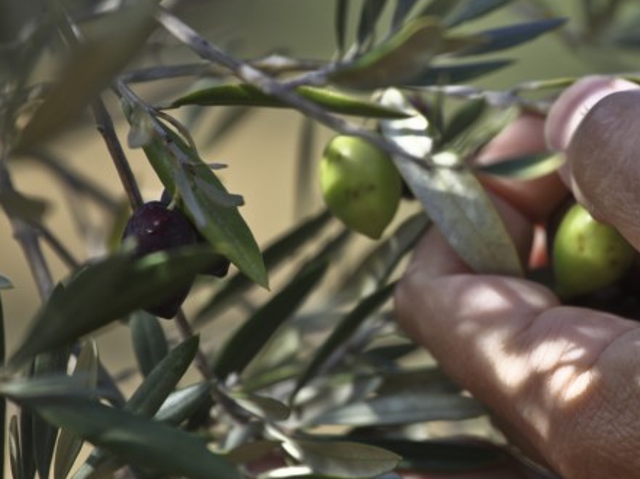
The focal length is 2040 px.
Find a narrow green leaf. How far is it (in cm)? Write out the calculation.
Pixel: (270, 102)
Endpoints: (174, 99), (401, 113)
Span in the image = sqrt((401 - 174)^2 + (113 - 99)^2) = 227 px
Real span ≈ 4.3 cm
Depth = focal length * real span / span in the image = 2040 * 4.3 / 227 = 38.6 cm
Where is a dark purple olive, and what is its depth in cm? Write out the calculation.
Pixel: (161, 238)
Endpoints: (153, 201), (173, 315)
Span in the image = sqrt((173 - 153)^2 + (315 - 201)^2) = 116 px
Real span ≈ 2.2 cm
Depth = focal length * real span / span in the image = 2040 * 2.2 / 116 = 38.7 cm
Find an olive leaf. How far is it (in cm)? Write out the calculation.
Pixel: (450, 196)
Endpoints: (383, 95), (508, 275)
Span in the image = sqrt((508 - 383)^2 + (275 - 95)^2) = 219 px
Real span ≈ 4.7 cm
Depth = focal length * real span / span in the image = 2040 * 4.7 / 219 = 43.8 cm
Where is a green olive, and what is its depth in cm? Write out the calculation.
Pixel: (360, 185)
Endpoints: (338, 135), (379, 235)
Span in the image = sqrt((379 - 338)^2 + (235 - 135)^2) = 108 px
Real span ≈ 2.3 cm
Depth = focal length * real span / span in the image = 2040 * 2.3 / 108 = 43.4 cm
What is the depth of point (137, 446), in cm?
34.1
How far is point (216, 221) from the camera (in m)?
0.385
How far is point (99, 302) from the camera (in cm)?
33.8
